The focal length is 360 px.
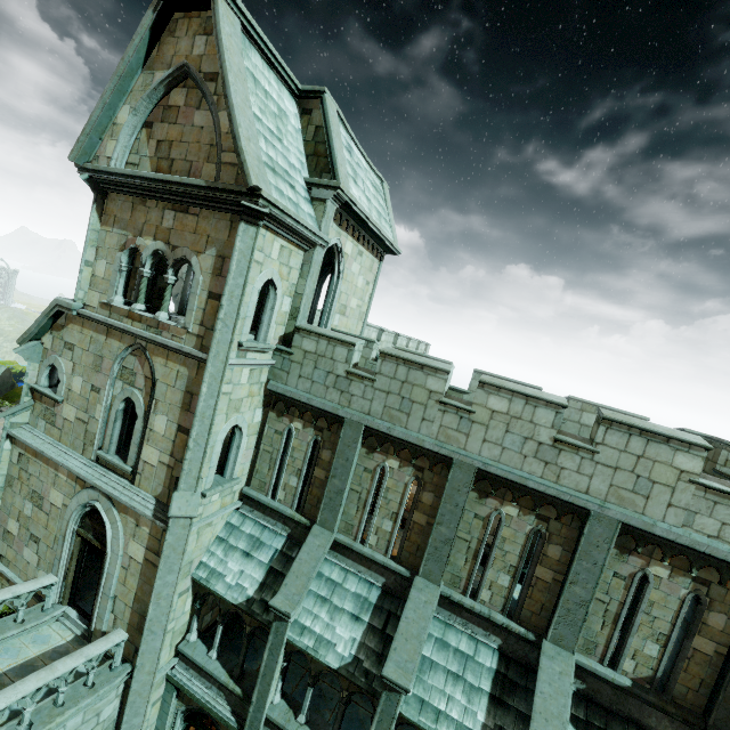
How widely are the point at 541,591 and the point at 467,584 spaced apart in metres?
1.76

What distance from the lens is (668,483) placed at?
25.8 feet

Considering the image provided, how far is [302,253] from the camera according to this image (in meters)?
11.4

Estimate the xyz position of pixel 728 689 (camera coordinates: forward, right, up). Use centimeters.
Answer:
(746, 743, -664)

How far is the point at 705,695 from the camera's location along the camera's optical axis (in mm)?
7789

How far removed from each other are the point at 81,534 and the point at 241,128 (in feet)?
39.7

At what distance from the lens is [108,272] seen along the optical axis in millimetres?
10828

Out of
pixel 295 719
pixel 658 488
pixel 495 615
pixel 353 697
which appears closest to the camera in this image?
pixel 658 488

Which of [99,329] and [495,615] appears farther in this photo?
[99,329]

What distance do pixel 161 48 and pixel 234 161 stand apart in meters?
4.24

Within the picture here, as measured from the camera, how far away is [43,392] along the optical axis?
1162 cm

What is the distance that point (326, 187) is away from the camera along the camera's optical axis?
1114cm

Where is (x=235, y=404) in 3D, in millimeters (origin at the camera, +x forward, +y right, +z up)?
(10516, -3730, -1134)

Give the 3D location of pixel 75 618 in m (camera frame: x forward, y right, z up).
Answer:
(10.92, -8.65, -7.59)

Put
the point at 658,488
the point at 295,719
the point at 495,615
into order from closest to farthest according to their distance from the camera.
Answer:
the point at 658,488, the point at 495,615, the point at 295,719

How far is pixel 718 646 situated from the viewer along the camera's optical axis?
25.3 ft

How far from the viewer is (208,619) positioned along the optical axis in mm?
12461

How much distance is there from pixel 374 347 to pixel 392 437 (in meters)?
4.75

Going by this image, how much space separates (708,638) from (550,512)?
3.76 metres

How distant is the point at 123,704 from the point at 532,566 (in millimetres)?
11777

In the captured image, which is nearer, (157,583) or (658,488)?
(658,488)

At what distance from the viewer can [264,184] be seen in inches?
335

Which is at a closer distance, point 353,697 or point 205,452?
point 205,452
